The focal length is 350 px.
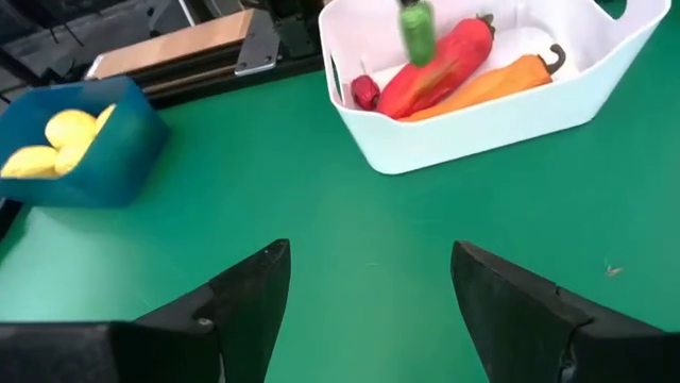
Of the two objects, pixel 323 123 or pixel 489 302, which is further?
pixel 323 123

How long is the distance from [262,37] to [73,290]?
1.074 feet

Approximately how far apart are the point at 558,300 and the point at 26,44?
13.038 feet

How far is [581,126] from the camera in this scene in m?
0.25

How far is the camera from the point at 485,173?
10.02 inches

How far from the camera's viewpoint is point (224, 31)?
480 millimetres

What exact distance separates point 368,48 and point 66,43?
10.655 ft

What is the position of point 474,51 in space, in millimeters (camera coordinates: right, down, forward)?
(107, -116, 277)

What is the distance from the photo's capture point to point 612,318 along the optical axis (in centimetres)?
6.1

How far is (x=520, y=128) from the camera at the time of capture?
9.53 inches

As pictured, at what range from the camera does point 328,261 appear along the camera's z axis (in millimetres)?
255

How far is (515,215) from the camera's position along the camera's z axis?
23.2cm

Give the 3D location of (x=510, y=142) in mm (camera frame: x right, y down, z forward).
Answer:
(126, -39, 257)

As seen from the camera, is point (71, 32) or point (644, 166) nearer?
point (644, 166)

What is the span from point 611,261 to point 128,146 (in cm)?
40.7

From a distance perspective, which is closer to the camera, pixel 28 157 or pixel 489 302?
pixel 489 302

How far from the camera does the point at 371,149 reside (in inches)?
9.98

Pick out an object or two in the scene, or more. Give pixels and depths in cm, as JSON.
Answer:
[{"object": "blue tub", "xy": [101, 160], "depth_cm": 31.3}]
